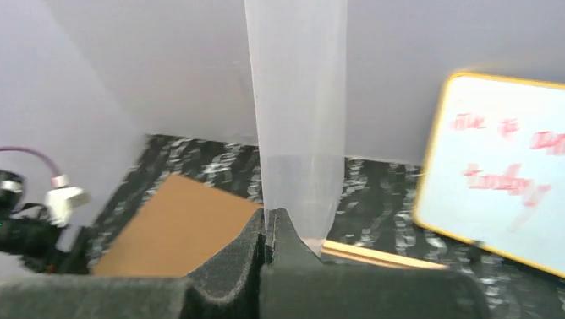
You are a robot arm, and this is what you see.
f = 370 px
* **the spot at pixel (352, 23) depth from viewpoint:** 598 millimetres.
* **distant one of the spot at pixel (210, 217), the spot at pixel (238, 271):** The spot at pixel (210, 217).
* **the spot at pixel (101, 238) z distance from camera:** 850 millimetres.
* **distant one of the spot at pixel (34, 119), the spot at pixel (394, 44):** The spot at pixel (34, 119).
